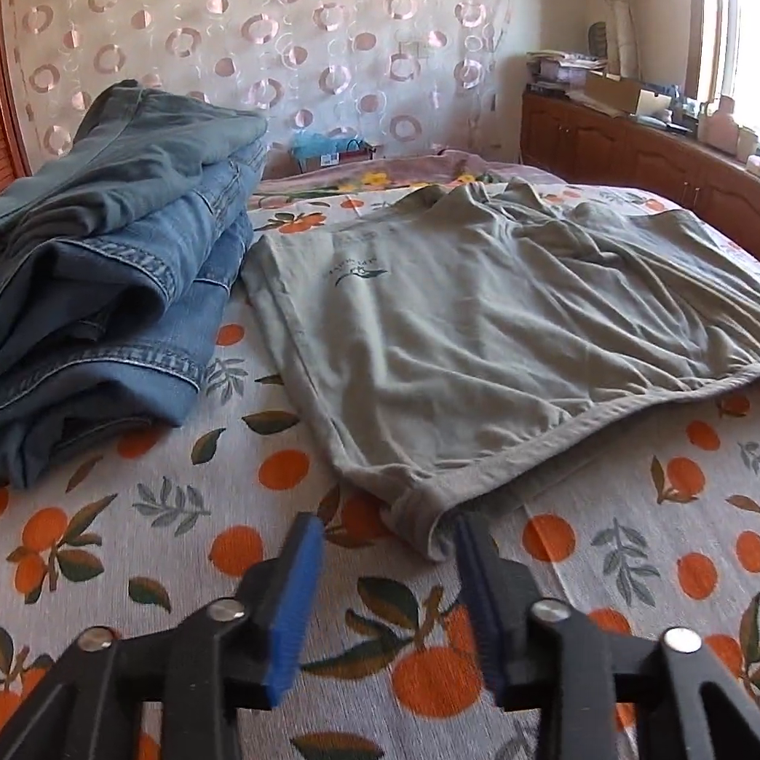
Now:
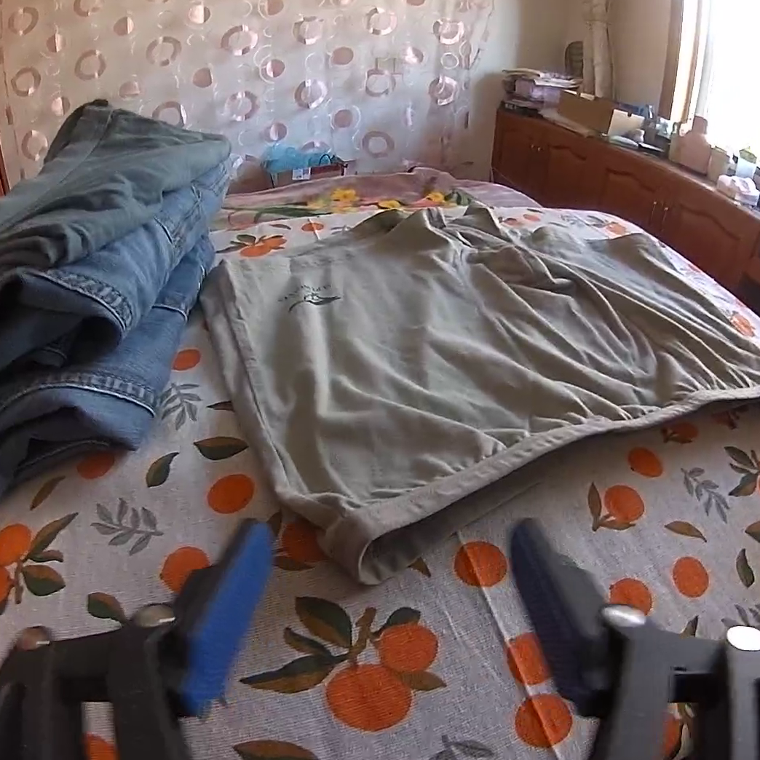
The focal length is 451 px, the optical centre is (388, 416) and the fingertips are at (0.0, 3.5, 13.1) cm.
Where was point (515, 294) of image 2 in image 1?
[565, 267]
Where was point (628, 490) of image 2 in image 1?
[689, 463]
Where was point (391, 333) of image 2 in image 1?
[443, 306]
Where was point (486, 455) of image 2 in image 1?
[553, 424]
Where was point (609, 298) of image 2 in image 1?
[657, 272]
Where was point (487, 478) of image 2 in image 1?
[557, 447]
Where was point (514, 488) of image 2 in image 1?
[579, 459]
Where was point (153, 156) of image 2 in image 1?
[187, 130]
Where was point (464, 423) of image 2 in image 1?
[527, 393]
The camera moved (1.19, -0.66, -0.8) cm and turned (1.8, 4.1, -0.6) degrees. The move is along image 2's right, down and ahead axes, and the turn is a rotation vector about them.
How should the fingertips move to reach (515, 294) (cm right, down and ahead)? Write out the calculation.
Same point in image 1: (565, 267)
Lens distortion: too large to triangulate
Estimated depth ≈ 28.7 cm
Right of the camera ≈ 8.5 cm
Down from the camera ≈ -8.2 cm
Offset = (right, down, depth) - fingertips = (8.5, -8.2, 28.7) - (0.0, 3.5, 13.1) = (8.5, -11.7, 15.6) cm
Between the fingers? no
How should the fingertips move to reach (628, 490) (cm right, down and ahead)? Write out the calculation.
Same point in image 1: (689, 463)
Lens distortion: too large to triangulate
Estimated depth ≈ 19.1 cm
Right of the camera ≈ 11.4 cm
Down from the camera ≈ 3.5 cm
Offset = (right, down, depth) - fingertips = (11.4, 3.5, 19.1) - (0.0, 3.5, 13.1) = (11.4, 0.0, 6.0) cm
Between the fingers? no
